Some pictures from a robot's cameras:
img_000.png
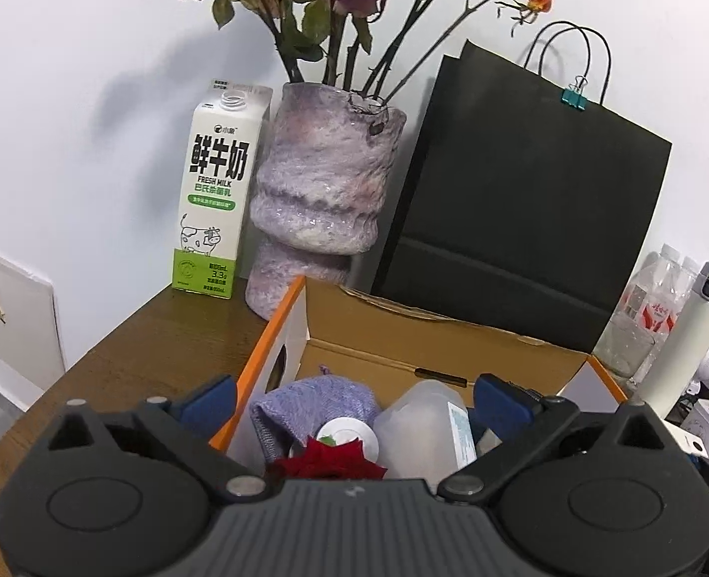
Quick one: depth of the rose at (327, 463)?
~18.6 centimetres

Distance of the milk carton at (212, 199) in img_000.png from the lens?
~35.6 centimetres

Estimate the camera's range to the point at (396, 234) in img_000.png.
~34.7 centimetres

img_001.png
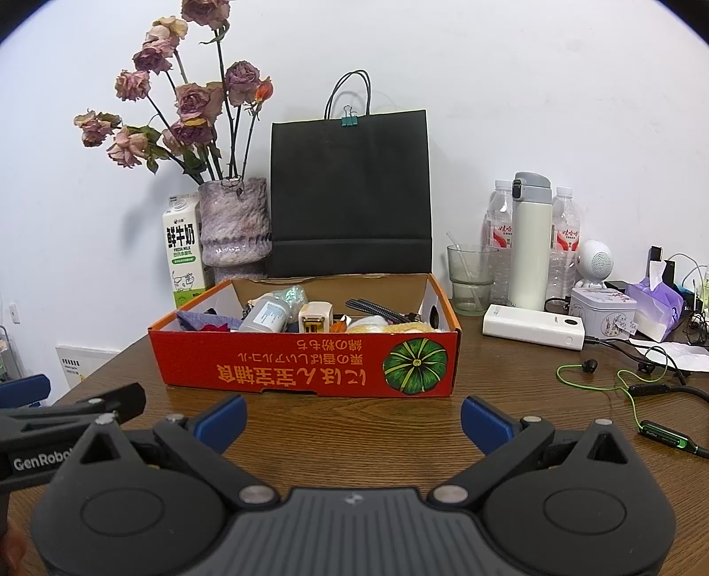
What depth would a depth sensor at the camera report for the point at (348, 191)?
~48.3 centimetres

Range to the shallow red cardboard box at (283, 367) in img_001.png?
~31.1 centimetres

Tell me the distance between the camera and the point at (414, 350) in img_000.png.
~36.6 centimetres

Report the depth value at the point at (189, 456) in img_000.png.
~6.7 centimetres

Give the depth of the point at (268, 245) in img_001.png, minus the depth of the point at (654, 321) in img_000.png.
15.8 centimetres

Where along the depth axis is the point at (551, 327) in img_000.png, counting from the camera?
~35.7 centimetres

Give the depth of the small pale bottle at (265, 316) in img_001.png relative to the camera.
~35.5 centimetres

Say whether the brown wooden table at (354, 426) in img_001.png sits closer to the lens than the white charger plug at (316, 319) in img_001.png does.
yes

